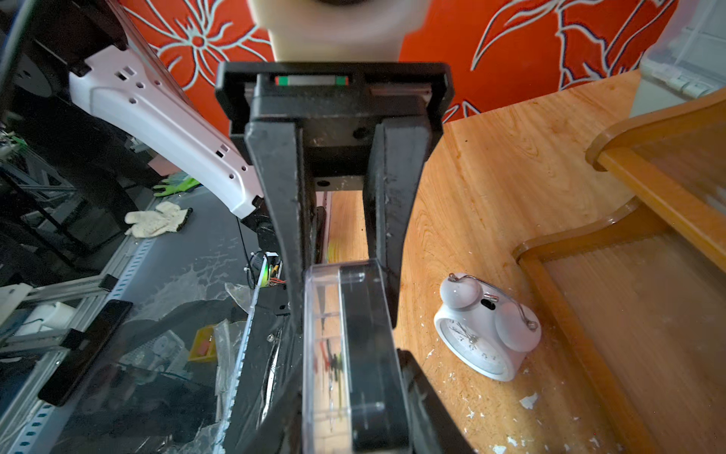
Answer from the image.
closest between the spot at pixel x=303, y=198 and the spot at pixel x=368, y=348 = spot at pixel x=368, y=348
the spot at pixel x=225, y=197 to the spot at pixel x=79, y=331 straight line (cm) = 46.0
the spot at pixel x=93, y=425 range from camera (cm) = 37.2
